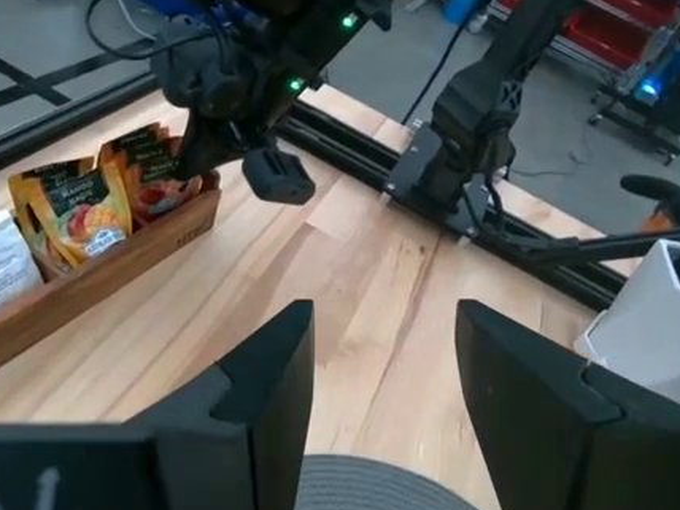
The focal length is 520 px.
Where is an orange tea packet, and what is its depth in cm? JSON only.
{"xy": [80, 207], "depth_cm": 38.1}
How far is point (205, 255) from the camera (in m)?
0.473
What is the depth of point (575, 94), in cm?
388.9
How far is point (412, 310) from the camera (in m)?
0.511
